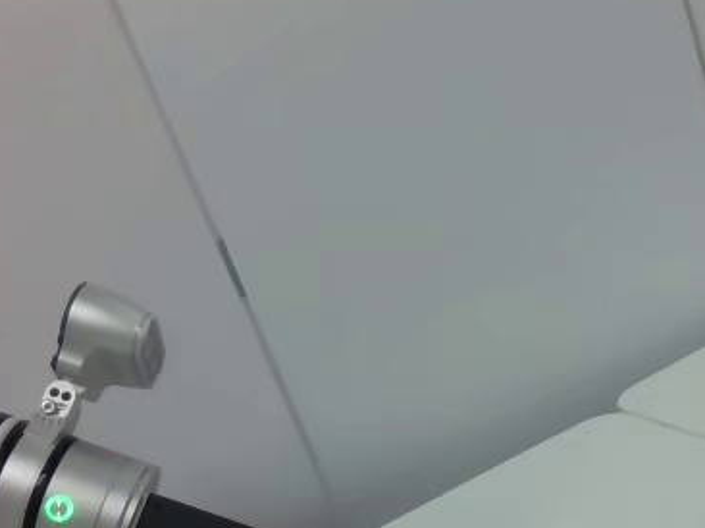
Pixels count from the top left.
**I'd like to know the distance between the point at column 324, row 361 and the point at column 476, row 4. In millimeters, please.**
291 mm

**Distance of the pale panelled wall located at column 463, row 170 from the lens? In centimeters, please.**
89.7 cm

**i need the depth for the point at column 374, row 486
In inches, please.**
36.3 in

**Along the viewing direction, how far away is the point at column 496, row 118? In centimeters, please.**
89.6 cm

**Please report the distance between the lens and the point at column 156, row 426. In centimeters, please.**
87.8 cm

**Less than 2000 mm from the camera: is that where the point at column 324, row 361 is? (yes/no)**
Yes

